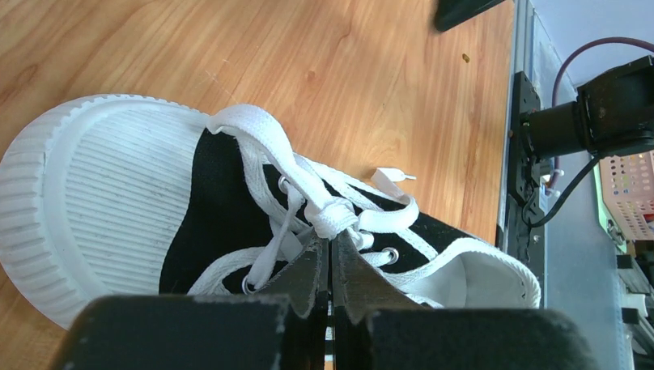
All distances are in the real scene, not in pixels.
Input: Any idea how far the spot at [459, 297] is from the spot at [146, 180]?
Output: 19.7 centimetres
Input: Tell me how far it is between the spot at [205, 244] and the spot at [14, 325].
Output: 6.8 centimetres
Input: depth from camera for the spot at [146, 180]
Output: 11.3 centimetres
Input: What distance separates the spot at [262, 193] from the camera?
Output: 13.5 centimetres
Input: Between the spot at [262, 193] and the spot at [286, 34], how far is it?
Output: 13.0 centimetres
